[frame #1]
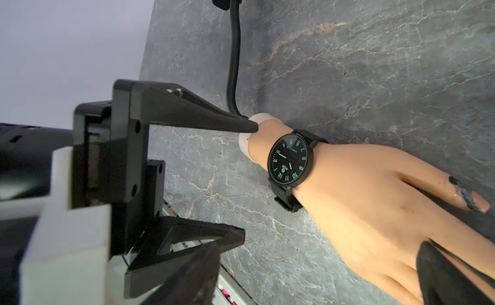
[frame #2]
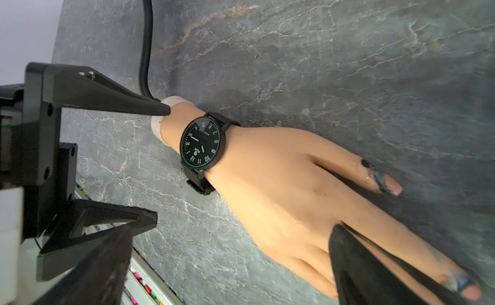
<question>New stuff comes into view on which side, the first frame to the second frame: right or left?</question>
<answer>Right.</answer>
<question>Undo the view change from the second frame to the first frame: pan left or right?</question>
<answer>Right.</answer>
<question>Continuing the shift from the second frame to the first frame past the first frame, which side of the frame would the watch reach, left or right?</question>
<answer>Right.</answer>
